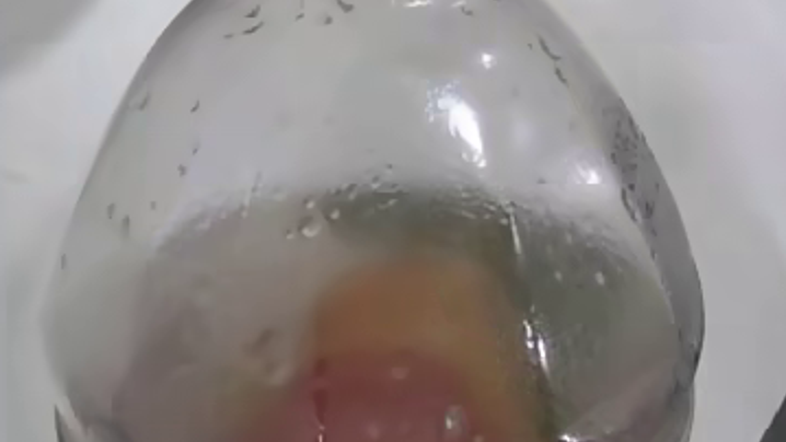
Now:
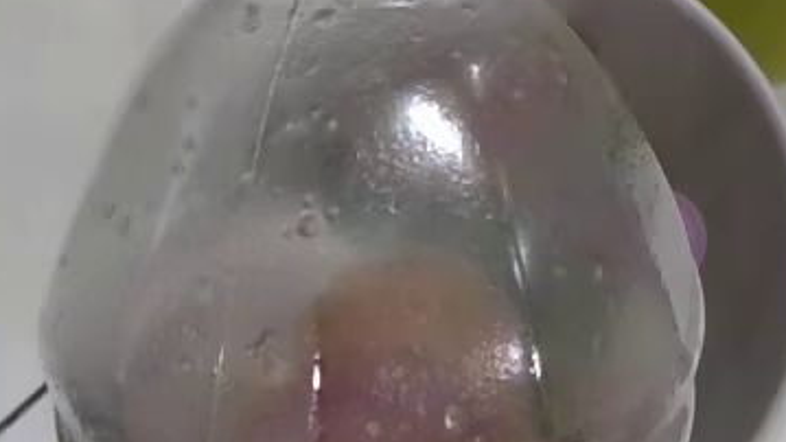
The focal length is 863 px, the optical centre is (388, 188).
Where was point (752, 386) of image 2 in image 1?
out of view
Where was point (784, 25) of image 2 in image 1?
out of view
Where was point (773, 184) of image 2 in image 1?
out of view
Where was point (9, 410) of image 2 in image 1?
out of view
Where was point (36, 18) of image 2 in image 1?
out of view
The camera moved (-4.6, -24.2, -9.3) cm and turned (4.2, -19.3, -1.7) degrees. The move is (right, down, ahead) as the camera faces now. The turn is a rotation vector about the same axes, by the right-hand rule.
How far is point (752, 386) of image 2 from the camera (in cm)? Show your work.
In image 1: out of view, so can't triangulate
Depth by eye ≈ 27.1 cm
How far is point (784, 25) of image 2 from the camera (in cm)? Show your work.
In image 1: out of view, so can't triangulate
Depth by eye ≈ 40.6 cm
